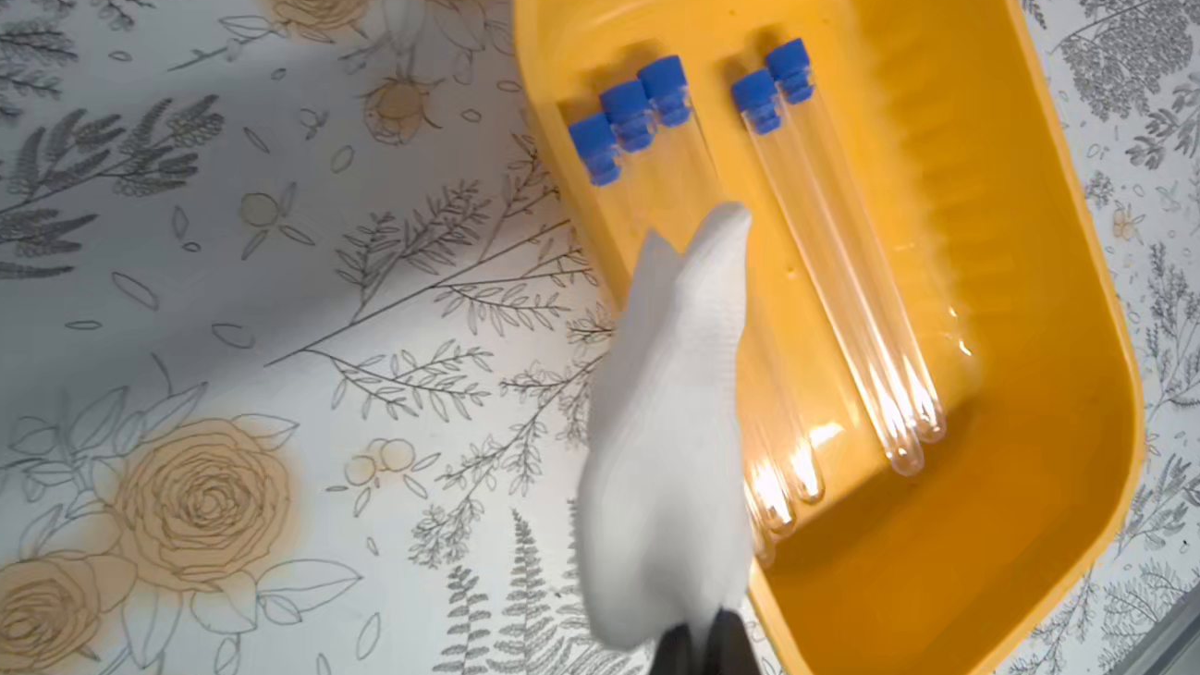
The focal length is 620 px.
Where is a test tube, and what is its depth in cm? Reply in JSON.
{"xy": [787, 64], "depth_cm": 22.9}
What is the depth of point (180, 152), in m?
0.171
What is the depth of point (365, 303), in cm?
18.7
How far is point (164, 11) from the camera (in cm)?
17.1
